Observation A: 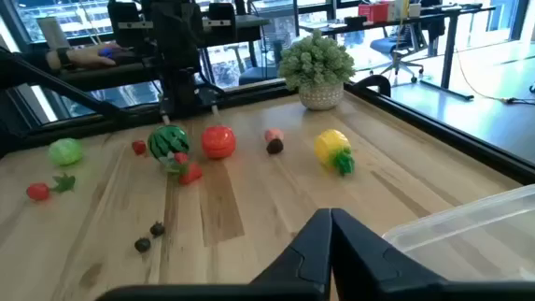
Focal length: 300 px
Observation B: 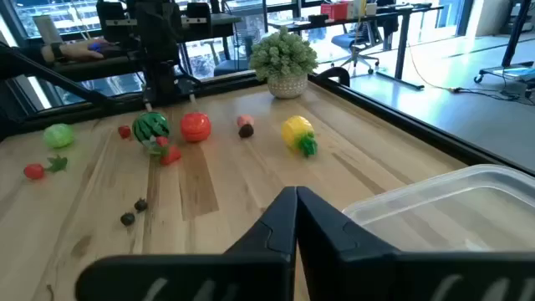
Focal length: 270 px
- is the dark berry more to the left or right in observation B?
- Left
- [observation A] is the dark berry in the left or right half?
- Left
